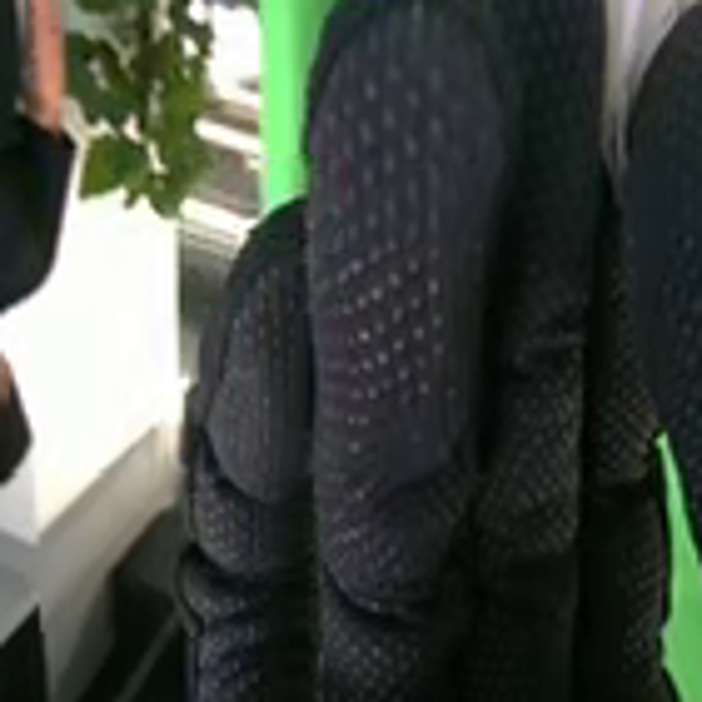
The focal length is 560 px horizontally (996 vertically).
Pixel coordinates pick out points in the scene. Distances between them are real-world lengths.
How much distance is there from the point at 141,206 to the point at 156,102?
0.49m

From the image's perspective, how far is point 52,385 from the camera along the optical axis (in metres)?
2.78

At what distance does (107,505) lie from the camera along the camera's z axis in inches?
122.59

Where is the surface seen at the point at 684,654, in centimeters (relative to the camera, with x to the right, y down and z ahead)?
(69.8, 35.9, 107.6)

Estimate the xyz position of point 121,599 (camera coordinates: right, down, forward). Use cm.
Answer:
(-116.9, 73.2, 308.0)

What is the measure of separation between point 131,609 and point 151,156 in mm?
1302

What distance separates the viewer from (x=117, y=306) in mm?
3114

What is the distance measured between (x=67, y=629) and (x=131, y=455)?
1.988ft

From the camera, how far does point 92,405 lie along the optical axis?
3.00m

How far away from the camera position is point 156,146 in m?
2.86

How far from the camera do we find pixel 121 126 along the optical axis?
2812mm

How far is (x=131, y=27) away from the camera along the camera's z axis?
2.72 metres

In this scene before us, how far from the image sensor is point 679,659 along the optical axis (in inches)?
42.55

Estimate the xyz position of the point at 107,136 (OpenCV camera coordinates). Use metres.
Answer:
(-1.098, -0.547, 2.778)

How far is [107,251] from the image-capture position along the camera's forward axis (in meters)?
3.01
